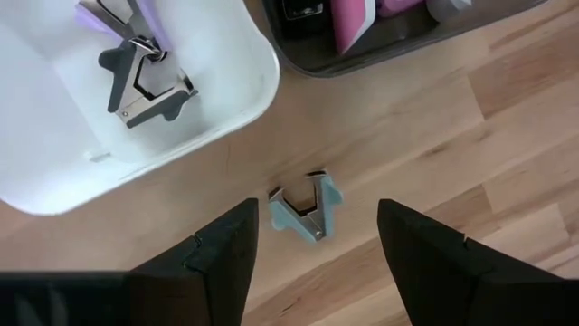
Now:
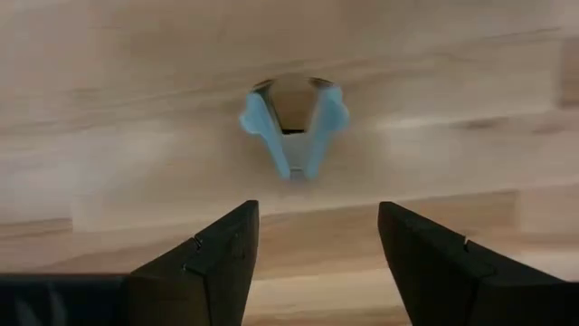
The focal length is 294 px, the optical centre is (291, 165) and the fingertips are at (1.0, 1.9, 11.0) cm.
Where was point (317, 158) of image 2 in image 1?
[331, 221]
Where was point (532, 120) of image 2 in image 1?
[471, 133]
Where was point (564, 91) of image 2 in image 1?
[481, 107]
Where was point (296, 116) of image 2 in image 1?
[307, 201]
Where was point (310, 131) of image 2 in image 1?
[321, 208]
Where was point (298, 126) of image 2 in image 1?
[311, 205]
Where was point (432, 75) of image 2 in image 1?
[389, 130]
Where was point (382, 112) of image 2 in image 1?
[363, 169]
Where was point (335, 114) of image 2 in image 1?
[334, 195]
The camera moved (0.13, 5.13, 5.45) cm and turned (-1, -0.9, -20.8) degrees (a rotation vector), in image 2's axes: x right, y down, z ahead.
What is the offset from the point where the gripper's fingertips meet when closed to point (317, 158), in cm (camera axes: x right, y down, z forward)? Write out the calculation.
In image 1: (331, 221)
Lens distortion: small
With the camera's turn undone = (331, 221) rotated by (1, 0.9, 20.8) degrees = (314, 227)
Shift in y = 227 - 158 = 69 px
Pixels from centre = 227 - 165 = 62 px
Depth = (focal length × move down - pixels from centre × move ahead) / shift = (294 × 5.13 - 62 × 5.45) / 69 = (1508.22 - 337.9) / 69 = 1170.32 / 69 = 17.0 cm
Right of the camera = (x - centre x) × depth / focal length = (317 - 291) × 17.0 / 294 = 1.5 cm
Down from the camera = (y - centre y) × depth / focal length = (158 - 165) × 17.0 / 294 = -0.4 cm
Offset = (right, down, depth) - fingertips = (1.5, -0.4, 17.0) - (1.0, 1.9, 11.0) = (0.5, -2.3, 6.0) cm
Between the fingers? no
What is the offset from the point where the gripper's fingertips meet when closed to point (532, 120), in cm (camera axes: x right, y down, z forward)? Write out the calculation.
In image 1: (471, 133)
Lens distortion: small
With the camera's turn undone = (471, 133) rotated by (1, 0.9, 20.8) degrees = (478, 195)
Shift in y = 195 - 120 = 75 px
Pixels from centre = 195 - 165 = 30 px
Depth = (focal length × move down - pixels from centre × move ahead) / shift = (294 × 5.13 - 30 × 5.45) / 75 = (1508.22 - 163.5) / 75 = 1344.72 / 75 = 17.9 cm
Right of the camera ≈ 14.9 cm
Down from the camera ≈ -2.8 cm
Offset = (right, down, depth) - fingertips = (14.9, -2.8, 17.9) - (1.0, 1.9, 11.0) = (13.9, -4.7, 6.9) cm
Between the fingers? no
